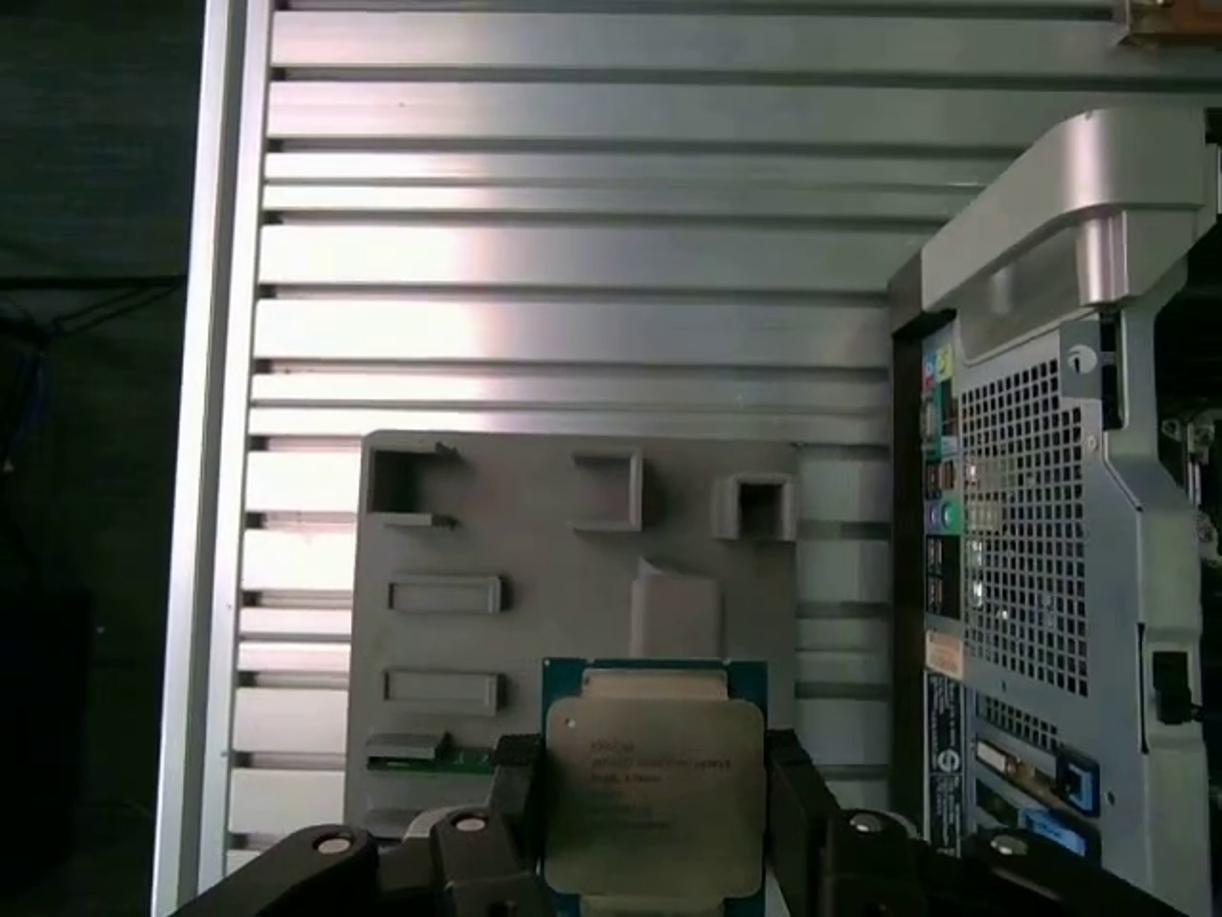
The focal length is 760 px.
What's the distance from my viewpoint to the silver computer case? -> 24.0cm
